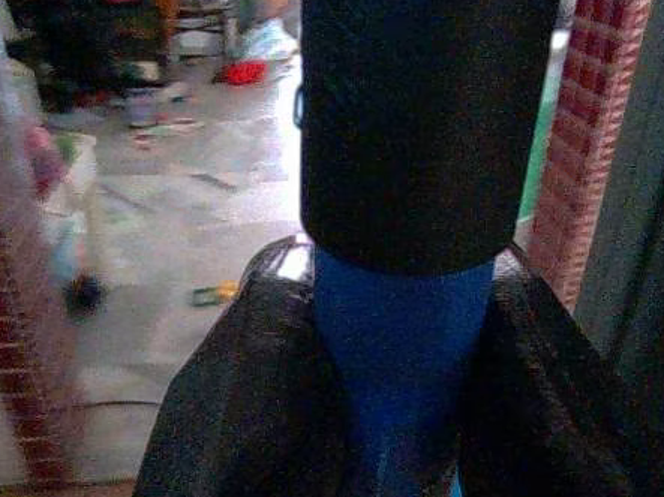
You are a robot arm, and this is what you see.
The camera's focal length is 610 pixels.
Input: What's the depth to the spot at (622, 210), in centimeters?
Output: 93.3 cm from the camera.
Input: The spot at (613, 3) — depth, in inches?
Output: Depth: 31.9 in.
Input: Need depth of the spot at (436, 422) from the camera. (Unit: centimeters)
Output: The camera is 7.3 cm from the spot at (436, 422).
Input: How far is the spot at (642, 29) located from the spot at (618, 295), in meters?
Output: Estimated: 0.435 m.
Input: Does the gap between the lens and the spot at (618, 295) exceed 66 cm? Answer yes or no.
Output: Yes
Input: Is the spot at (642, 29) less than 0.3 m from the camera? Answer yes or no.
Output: No
